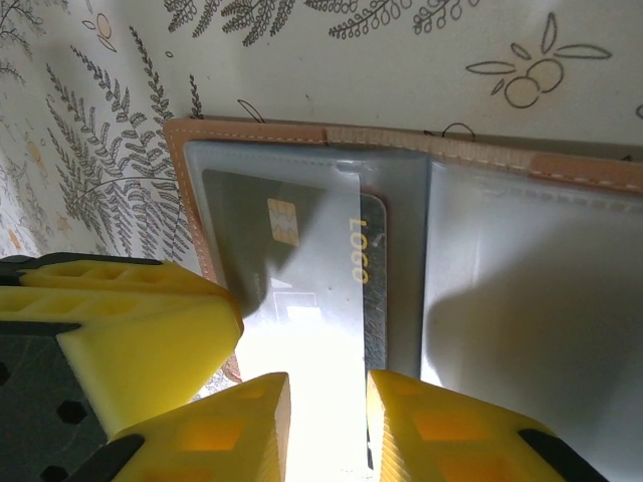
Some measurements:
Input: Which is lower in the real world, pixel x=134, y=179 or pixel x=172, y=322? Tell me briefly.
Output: The one that's lower is pixel x=134, y=179.
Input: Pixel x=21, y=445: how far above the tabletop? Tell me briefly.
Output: Pixel x=21, y=445 is 7.0 centimeters above the tabletop.
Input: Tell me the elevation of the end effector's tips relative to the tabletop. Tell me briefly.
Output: The tool tip's height over the tabletop is 1.9 centimeters.
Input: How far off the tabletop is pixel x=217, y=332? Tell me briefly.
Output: Measured up from the tabletop, pixel x=217, y=332 is at 2.5 centimeters.
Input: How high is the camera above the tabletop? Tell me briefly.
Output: The lens's height over the tabletop is 7.2 centimeters.
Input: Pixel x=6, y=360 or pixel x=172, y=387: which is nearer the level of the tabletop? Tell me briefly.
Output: The one that's lower is pixel x=172, y=387.
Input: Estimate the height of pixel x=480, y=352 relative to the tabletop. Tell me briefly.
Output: Relative to the tabletop, the height of pixel x=480, y=352 is 0.0 centimeters.
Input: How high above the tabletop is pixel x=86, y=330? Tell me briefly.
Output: Relative to the tabletop, the height of pixel x=86, y=330 is 5.1 centimeters.
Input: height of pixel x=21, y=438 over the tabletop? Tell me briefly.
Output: Relative to the tabletop, the height of pixel x=21, y=438 is 6.9 centimeters.
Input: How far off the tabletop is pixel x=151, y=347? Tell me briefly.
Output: Measured up from the tabletop, pixel x=151, y=347 is at 4.1 centimeters.
